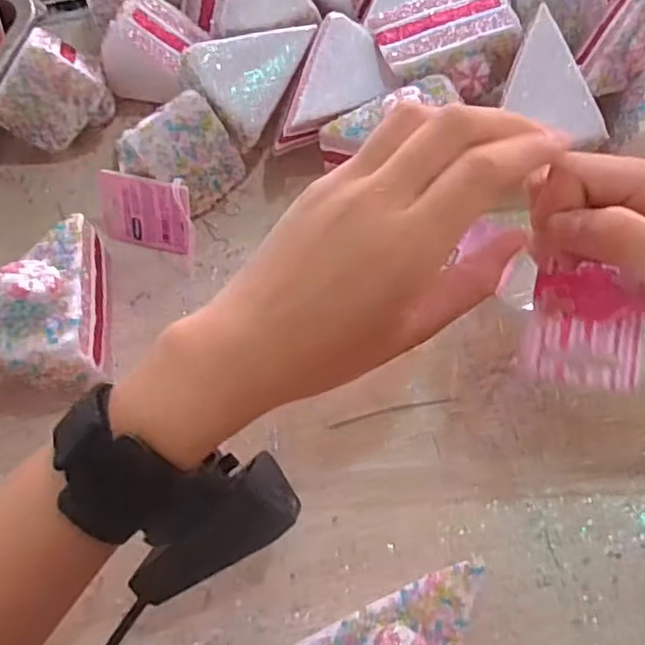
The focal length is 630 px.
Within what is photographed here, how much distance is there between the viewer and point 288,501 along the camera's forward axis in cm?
27.4

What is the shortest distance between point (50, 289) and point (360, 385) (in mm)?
165

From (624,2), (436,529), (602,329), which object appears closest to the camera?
(602,329)

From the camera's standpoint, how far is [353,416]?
1.113 feet

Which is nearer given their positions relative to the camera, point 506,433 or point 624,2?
point 506,433

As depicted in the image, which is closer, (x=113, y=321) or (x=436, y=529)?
(x=436, y=529)

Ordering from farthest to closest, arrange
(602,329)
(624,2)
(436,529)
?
1. (624,2)
2. (436,529)
3. (602,329)

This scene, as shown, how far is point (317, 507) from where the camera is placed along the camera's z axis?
321 millimetres

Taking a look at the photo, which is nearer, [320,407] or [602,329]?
[602,329]

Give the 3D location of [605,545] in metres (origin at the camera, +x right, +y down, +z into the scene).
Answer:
(0.134, 0.104, 0.300)

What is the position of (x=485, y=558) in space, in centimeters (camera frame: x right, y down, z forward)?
(7.8, 10.9, 30.4)

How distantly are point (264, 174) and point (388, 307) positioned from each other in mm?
224

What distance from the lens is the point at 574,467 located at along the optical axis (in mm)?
315

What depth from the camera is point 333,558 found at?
312 mm

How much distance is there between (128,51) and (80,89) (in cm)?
4.5

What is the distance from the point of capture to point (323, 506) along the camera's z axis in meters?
0.321

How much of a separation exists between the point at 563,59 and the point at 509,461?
8.94 inches

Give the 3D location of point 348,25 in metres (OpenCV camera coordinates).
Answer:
(0.017, -0.184, 0.370)

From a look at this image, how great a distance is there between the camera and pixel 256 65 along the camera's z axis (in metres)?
0.372

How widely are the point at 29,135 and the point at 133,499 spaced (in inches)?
10.98

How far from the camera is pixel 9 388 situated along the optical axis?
35.9 centimetres

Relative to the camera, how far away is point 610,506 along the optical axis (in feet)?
1.005

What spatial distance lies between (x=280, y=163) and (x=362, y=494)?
8.56 inches
